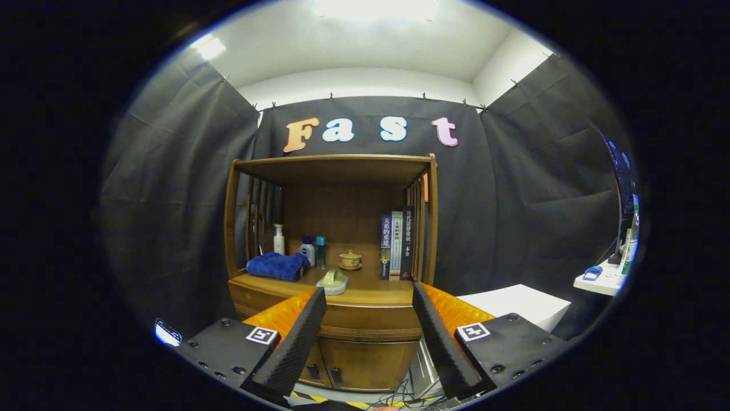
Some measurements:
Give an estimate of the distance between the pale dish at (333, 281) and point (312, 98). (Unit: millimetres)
Between the pale dish at (333, 281) and point (312, 98), the distance is 1767 mm.

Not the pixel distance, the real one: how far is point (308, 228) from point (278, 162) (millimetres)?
Straight-line distance, point (308, 228) to point (278, 162): 412 mm.

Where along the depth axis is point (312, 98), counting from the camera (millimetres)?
The range from the camera to point (312, 98) is 1388 mm.

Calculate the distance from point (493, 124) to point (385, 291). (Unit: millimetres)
The 3D distance between point (493, 124) and point (385, 291) comes to 1527 mm.

